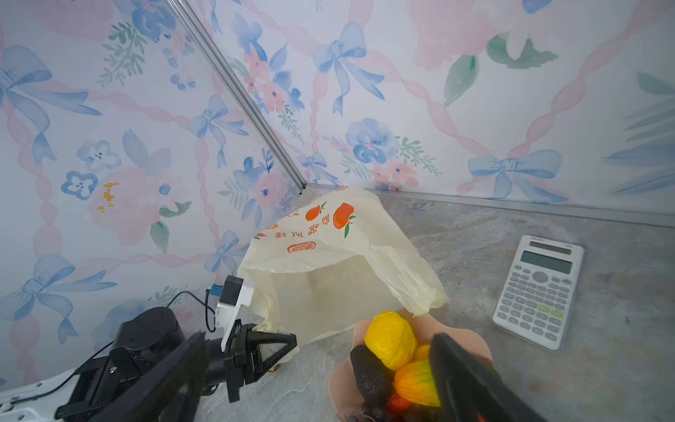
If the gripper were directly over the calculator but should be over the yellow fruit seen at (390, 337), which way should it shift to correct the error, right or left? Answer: left
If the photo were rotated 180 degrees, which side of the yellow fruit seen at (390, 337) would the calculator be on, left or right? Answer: left
